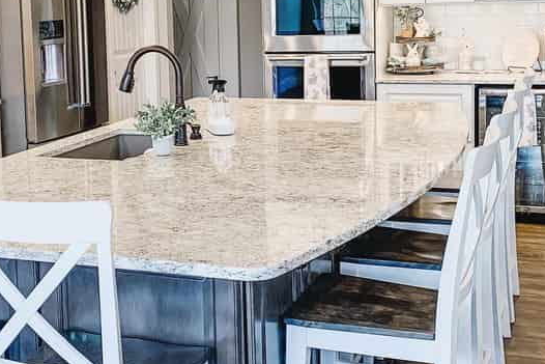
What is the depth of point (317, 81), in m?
6.168
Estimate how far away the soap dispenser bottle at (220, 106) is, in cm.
392.8
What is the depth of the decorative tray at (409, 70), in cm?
612.9
